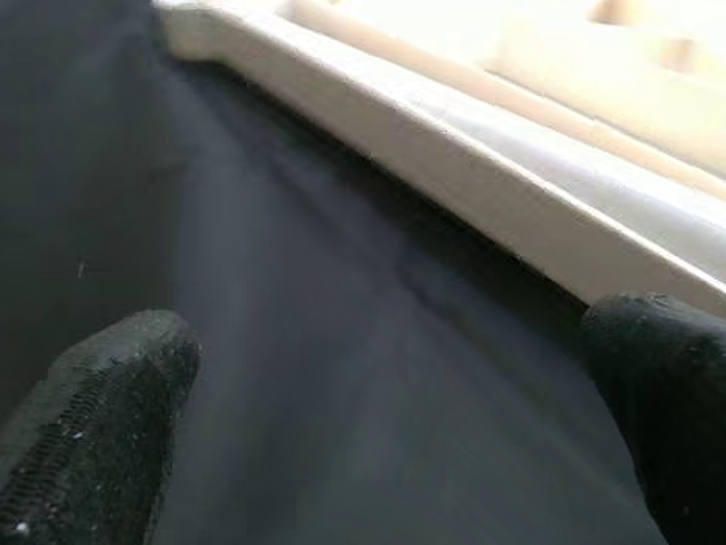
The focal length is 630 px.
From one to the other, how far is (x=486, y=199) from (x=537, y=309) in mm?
48

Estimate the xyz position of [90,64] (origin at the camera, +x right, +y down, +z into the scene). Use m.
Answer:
(-0.175, -0.134, 0.400)

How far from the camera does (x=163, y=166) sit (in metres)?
0.314

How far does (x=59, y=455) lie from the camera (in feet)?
0.204

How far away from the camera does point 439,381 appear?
21.7cm

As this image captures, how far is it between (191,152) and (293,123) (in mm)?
59

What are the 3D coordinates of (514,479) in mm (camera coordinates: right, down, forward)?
(45, 62, 190)

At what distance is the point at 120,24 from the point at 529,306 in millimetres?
369

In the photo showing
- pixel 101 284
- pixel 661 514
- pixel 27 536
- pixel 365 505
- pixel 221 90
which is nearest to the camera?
pixel 27 536

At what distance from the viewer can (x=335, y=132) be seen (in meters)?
0.326

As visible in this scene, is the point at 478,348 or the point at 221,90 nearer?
the point at 478,348

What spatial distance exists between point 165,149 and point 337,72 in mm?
98

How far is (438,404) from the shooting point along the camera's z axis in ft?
0.689

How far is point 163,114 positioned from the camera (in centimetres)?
35.3

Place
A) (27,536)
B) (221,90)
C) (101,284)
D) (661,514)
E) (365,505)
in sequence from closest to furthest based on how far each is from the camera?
(27,536)
(661,514)
(365,505)
(101,284)
(221,90)

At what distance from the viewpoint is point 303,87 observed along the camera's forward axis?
0.332m

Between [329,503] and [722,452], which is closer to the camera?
[722,452]

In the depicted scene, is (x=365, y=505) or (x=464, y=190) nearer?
(x=365, y=505)

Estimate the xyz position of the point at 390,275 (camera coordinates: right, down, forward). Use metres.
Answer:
(0.011, 0.001, 0.256)

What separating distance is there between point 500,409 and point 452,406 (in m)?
0.016

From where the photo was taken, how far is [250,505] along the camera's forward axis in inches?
7.23

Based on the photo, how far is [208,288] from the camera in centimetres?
25.0
